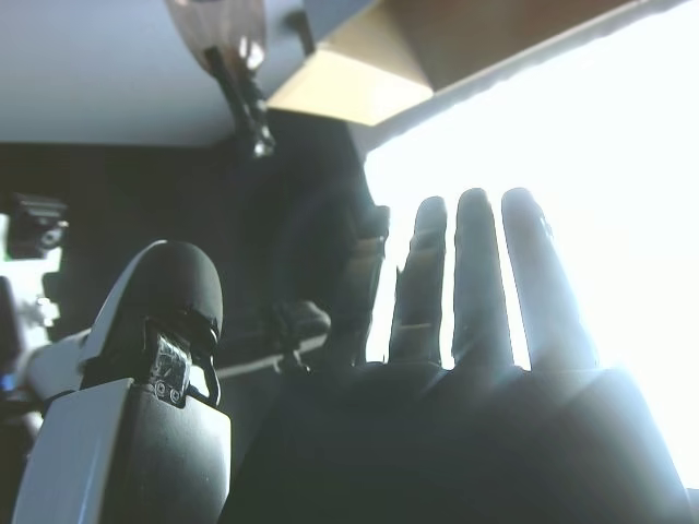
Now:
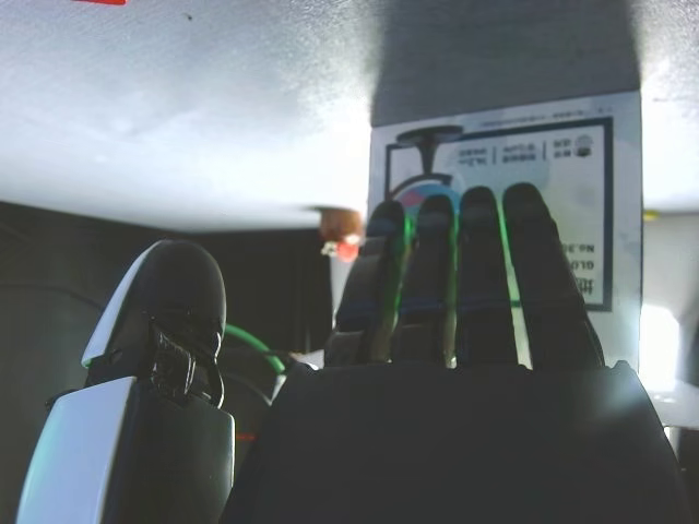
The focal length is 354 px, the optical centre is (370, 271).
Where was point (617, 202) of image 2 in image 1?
out of view
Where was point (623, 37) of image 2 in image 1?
out of view
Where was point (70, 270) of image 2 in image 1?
[75, 256]
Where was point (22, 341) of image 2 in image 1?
[61, 327]
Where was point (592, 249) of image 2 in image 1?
out of view
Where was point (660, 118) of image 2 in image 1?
out of view
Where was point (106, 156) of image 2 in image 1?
out of view
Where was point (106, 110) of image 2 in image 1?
out of view
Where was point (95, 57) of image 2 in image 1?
out of view
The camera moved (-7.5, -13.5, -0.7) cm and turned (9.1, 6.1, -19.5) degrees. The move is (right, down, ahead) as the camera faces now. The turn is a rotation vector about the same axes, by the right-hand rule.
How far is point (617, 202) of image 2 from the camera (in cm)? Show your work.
Same point in image 1: out of view, so can't triangulate
Depth ≈ 17.1 cm
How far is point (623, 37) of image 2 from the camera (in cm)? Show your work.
Same point in image 1: out of view, so can't triangulate
Depth ≈ 13.6 cm
